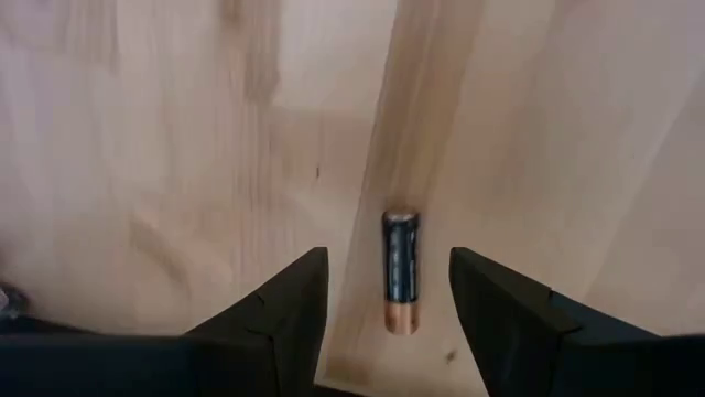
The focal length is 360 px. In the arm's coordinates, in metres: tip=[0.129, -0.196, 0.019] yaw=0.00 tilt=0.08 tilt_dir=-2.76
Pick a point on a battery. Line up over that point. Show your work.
Battery: at (400, 220)
Spot straight below the gripper: (387, 230)
Offset right in the image ≈ 0.004 m
Offset up in the image ≈ 0.004 m
Image right, in the arm's axes = (cos(yaw), sin(yaw)) = (cos(0.00), sin(0.00)) = (1.000, 0.000)
Image up, in the arm's axes = (-sin(yaw), cos(yaw)) = (0.000, 1.000)
Move = offset right · image right + offset up · image up = 0.004 · (1.000, 0.000) + 0.004 · (0.000, 1.000) = (0.004, 0.004) m
New position = tip + move = (0.129, -0.196) + (0.004, 0.004) = (0.133, -0.192) m
Distance to move = √(0.004² + 0.004²) = 0.006 m
Lined up to begin with (within 0.02 m)? 0.006 < 0.02, so yes
